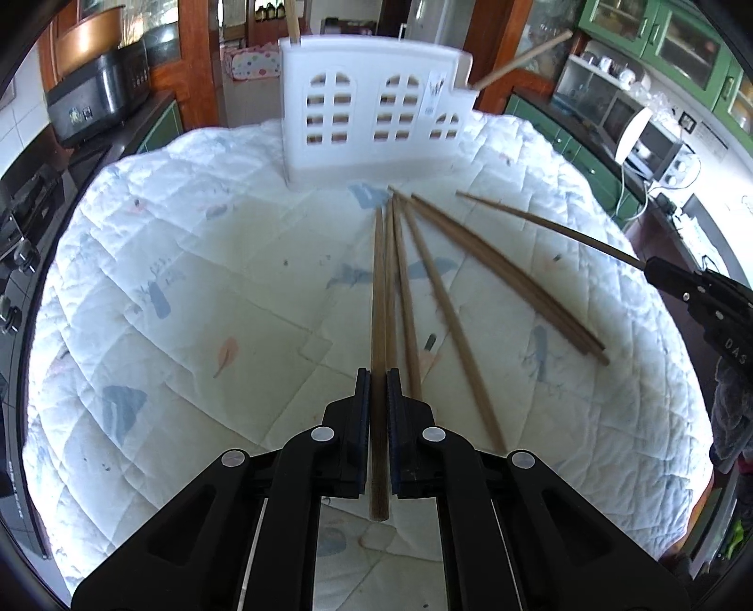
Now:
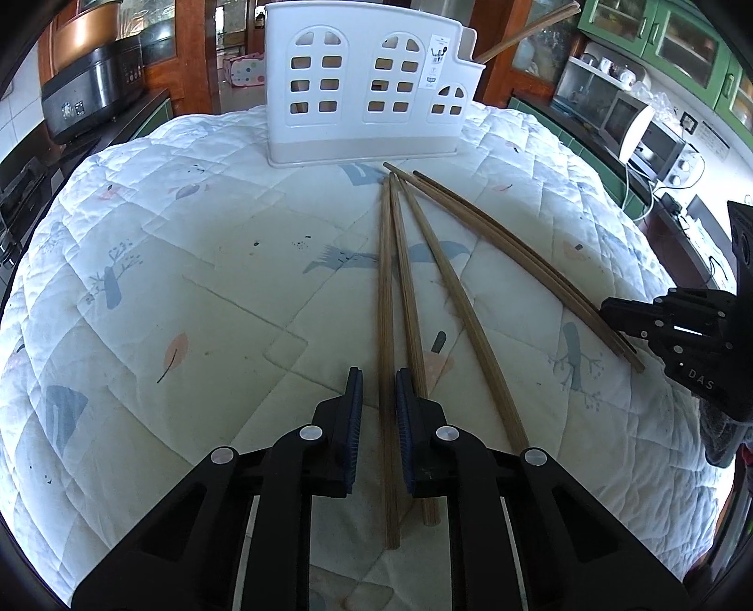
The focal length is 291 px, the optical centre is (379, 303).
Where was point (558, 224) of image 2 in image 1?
[540, 236]
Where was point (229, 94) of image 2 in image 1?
[231, 88]
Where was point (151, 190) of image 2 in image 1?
[180, 208]
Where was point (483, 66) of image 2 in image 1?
[477, 93]
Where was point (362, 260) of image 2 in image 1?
[372, 276]
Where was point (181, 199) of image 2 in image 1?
[212, 218]
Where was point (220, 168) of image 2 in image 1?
[244, 188]
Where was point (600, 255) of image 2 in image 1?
[578, 264]
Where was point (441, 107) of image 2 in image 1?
[438, 133]
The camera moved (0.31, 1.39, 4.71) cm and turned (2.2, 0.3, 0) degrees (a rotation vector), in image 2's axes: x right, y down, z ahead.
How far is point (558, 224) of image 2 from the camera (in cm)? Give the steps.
In image 1: (540, 236)
Lens distortion: too large to triangulate
Estimated depth ~ 23.2 cm
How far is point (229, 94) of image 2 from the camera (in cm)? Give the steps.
In image 1: (231, 88)
Lens distortion: too large to triangulate
Estimated depth ~ 241.1 cm
